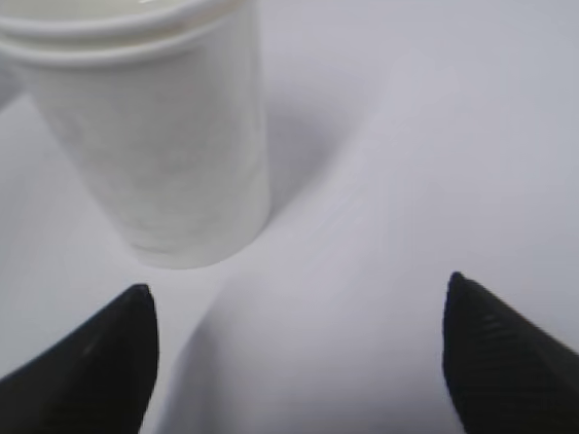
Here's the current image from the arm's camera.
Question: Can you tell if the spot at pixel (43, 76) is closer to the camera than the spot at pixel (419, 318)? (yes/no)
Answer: yes

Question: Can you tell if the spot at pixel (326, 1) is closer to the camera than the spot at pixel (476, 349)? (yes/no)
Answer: no

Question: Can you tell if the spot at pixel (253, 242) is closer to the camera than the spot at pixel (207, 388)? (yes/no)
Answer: no

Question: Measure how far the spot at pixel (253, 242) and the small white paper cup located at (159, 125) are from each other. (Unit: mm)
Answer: around 65 mm

